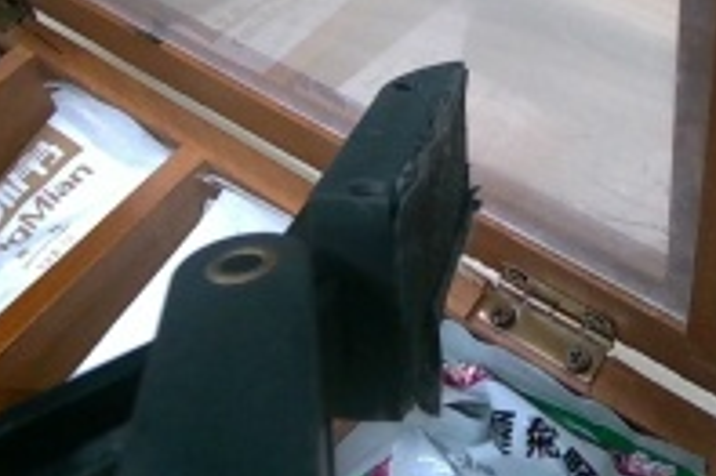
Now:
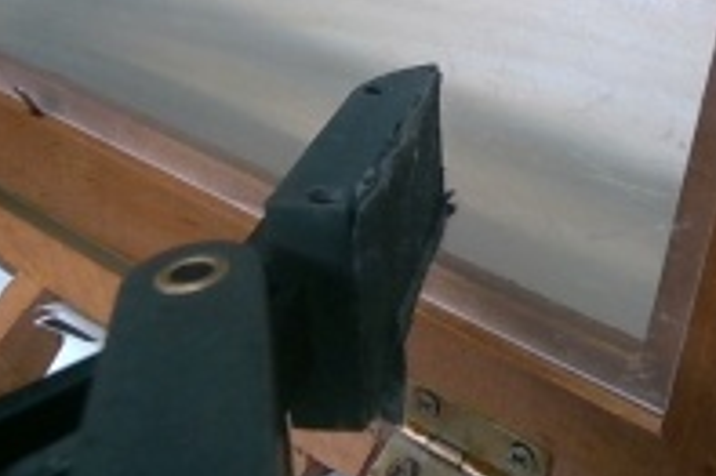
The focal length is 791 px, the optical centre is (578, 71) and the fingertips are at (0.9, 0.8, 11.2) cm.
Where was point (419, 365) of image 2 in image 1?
[501, 255]
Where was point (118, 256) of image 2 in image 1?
[256, 146]
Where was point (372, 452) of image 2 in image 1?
[479, 299]
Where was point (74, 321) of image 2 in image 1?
[231, 186]
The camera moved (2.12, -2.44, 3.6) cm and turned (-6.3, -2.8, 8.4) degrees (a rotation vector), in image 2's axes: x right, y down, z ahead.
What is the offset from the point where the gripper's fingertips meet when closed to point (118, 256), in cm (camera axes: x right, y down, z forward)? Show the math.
Same point in image 1: (256, 146)
Lens distortion: small
With the camera's turn undone = (256, 146) rotated by (6.3, 2.8, -8.4) degrees = (310, 101)
Disparity in x = 310 − 118 = 192 px
Pixels from centre = 310 − 578 = -268 px
Depth = (focal length × move right − pixels from centre × move ahead) ÷ disparity = (791 × 2.12 − (-268) × 3.6) ÷ 192 = (1676.92 − (-964.8)) ÷ 192 = 2641.72 ÷ 192 = 13.8 cm
Right of the camera = (x − centre x) × depth ÷ focal length = (118 − 578) × 13.8 ÷ 791 = -8.0 cm
Down from the camera = (y − centre y) × depth ÷ focal length = (256 − 71) × 13.8 ÷ 791 = 3.2 cm
Offset = (right, down, depth) − fingertips = (-8.0, 3.2, 13.8) − (0.9, 0.8, 11.2) = (-8.9, 2.4, 2.6) cm
If I closed now, would that point be between the fingertips? no
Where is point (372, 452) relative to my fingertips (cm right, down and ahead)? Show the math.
Same point in image 1: (479, 299)
Lens distortion: small
With the camera's turn undone = (479, 299) rotated by (6.3, 2.8, -8.4) degrees = (547, 216)
Disparity in y = 216 − 452 = -236 px
Pixels from centre = 216 − 71 = 145 px
Depth = (focal length × move down − pixels from centre × move ahead) ÷ disparity = (791 × (-2.44) − 145 × 3.6) ÷ (-236) = (-1930.04 − 522) ÷ (-236) = -2452.04 ÷ (-236) = 10.4 cm
Right of the camera = (x − centre x) × depth ÷ focal length = (372 − 578) × 10.4 ÷ 791 = -2.7 cm
Down from the camera = (y − centre y) × depth ÷ focal length = (452 − 71) × 10.4 ÷ 791 = 5.0 cm
Offset = (right, down, depth) − fingertips = (-2.7, 5.0, 10.4) − (0.9, 0.8, 11.2) = (-3.6, 4.2, -0.8) cm
If I closed now, would that point be between the fingertips? no
